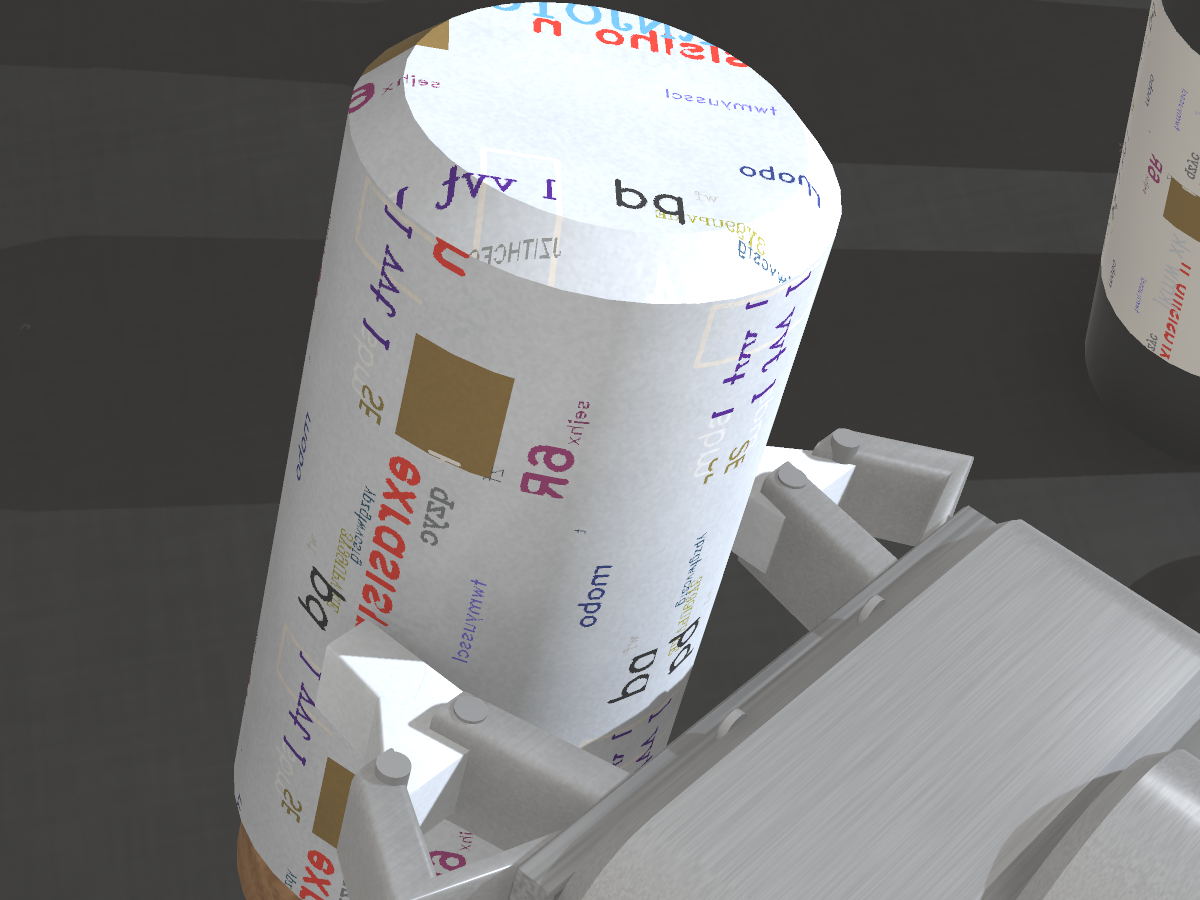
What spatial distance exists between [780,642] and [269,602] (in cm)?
38.0

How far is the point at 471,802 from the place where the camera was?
1.065ft

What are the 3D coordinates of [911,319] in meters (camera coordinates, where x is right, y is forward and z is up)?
(0.100, 0.798, 0.042)

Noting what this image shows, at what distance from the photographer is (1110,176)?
834 mm

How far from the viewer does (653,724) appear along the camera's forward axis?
14.06 inches

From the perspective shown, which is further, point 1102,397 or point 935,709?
point 1102,397

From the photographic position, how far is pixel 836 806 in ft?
1.011

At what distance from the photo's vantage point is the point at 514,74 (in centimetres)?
31.7

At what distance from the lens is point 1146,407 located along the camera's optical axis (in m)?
0.754

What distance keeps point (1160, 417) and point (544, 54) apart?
18.35 inches

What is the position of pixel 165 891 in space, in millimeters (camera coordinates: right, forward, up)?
(-119, 681, -121)

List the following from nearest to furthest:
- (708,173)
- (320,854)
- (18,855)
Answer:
1. (708,173)
2. (320,854)
3. (18,855)

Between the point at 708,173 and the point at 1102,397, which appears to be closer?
the point at 708,173

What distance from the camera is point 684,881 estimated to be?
0.966 ft

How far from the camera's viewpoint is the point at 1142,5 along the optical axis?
884 millimetres

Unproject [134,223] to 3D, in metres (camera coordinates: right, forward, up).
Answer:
(-0.157, 0.833, 0.076)

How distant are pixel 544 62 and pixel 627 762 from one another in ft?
0.338

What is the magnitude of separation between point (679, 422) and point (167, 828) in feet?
1.372

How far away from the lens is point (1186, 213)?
0.687 meters

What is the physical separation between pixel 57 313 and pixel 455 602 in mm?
513

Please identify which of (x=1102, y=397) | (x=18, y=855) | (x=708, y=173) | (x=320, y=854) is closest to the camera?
(x=708, y=173)

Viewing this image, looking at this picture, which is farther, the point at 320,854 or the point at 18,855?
the point at 18,855

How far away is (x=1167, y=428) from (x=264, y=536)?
0.277 m
